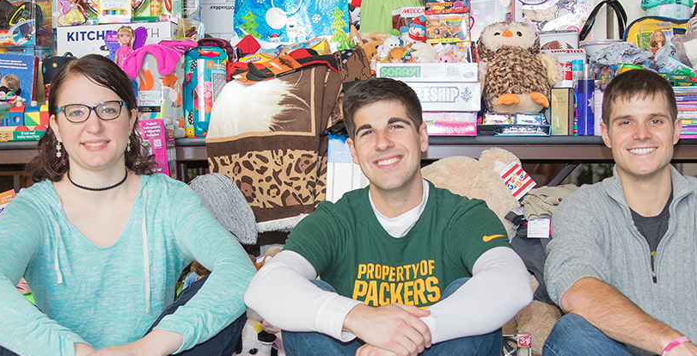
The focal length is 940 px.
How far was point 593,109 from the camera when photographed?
2.97 metres

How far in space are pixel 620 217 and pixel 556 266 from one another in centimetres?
21

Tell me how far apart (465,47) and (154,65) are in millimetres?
1021

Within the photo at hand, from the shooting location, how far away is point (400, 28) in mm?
3341

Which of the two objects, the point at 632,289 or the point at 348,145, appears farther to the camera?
the point at 348,145

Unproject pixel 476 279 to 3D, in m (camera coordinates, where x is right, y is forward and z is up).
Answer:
(0.27, 1.93, -0.21)

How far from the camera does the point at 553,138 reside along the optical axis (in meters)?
2.89

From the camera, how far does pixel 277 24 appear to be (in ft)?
11.3

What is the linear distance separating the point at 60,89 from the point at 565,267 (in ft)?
3.98

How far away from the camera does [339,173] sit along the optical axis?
279 centimetres

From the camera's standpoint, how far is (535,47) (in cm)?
314

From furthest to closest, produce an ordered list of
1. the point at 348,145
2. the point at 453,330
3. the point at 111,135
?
the point at 348,145 > the point at 111,135 > the point at 453,330

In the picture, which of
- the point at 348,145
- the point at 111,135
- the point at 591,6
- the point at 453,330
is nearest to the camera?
the point at 453,330

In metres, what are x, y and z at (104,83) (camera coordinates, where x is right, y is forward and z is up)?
(-0.56, 2.19, 0.22)

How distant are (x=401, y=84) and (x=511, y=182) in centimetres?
70

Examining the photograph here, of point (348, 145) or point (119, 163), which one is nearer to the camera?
point (119, 163)

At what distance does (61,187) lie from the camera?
2.26 m

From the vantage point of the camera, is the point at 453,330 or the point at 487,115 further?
the point at 487,115

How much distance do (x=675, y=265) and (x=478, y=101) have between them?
946 mm

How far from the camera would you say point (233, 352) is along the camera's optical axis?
2381mm

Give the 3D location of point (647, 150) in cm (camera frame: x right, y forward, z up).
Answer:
(67, 208, 6)

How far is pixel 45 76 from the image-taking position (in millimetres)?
3259

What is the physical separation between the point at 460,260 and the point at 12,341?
3.15 ft
